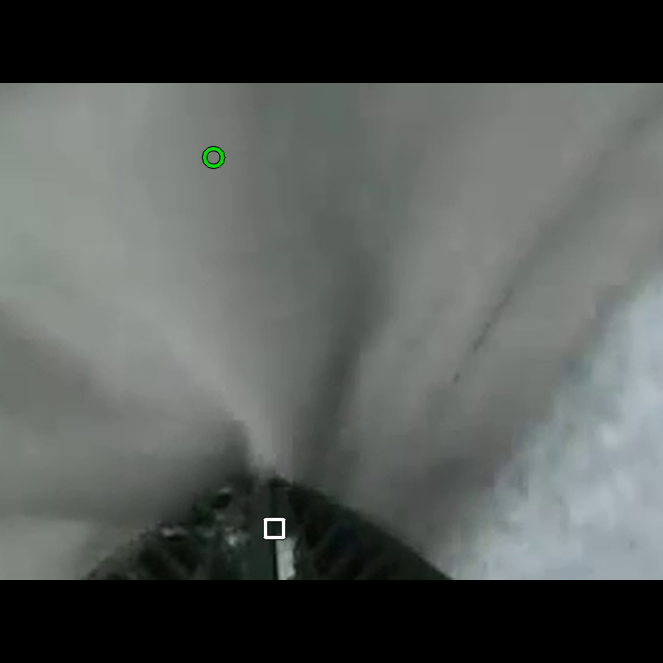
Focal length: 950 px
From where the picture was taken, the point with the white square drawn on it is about 12.6 cm away.
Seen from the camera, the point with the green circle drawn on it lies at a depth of 11.8 cm.
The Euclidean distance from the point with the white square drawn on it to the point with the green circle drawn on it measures 4.8 cm.
